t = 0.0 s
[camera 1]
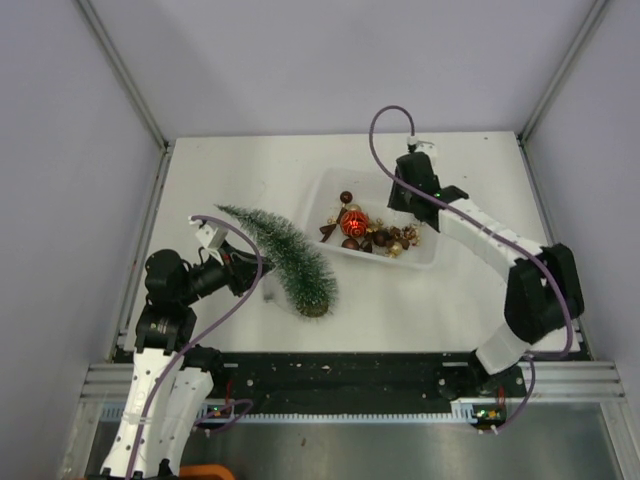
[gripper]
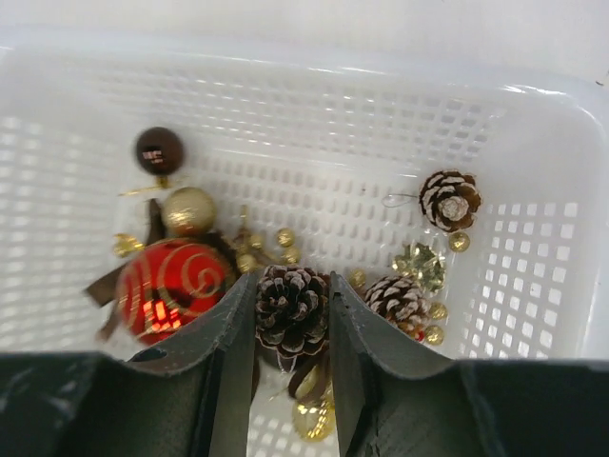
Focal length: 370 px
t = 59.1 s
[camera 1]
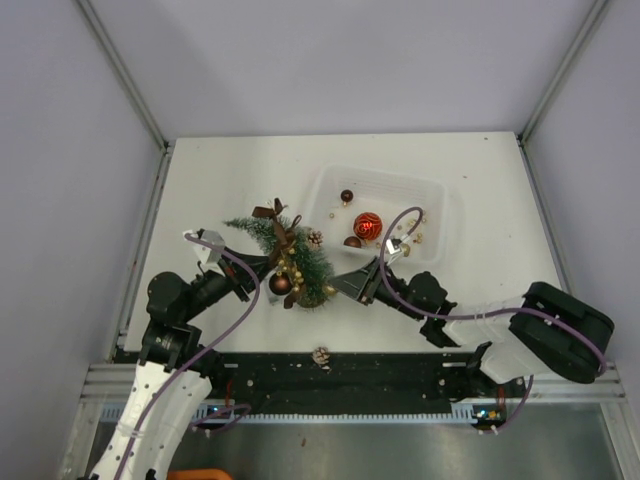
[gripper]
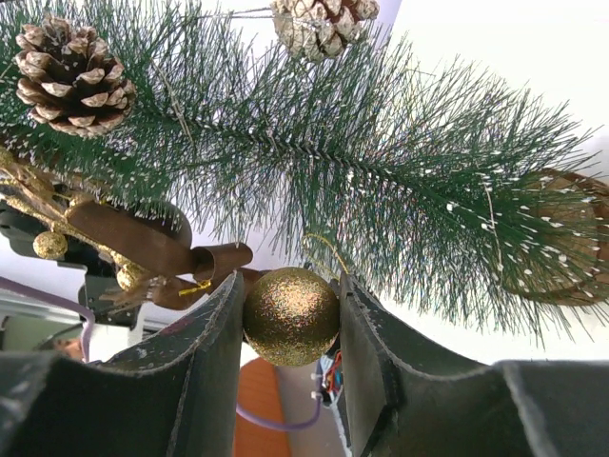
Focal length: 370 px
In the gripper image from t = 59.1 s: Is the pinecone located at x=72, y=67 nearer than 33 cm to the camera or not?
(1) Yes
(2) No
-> 1
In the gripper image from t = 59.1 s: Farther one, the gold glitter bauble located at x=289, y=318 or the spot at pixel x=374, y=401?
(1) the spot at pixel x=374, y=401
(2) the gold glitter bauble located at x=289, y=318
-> 2
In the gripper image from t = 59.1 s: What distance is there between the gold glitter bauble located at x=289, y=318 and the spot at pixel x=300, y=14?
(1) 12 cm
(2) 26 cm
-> 1
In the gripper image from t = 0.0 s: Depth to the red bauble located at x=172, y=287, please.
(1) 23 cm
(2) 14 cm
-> 1
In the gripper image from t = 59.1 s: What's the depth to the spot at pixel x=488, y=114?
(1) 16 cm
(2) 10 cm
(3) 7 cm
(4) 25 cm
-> 1
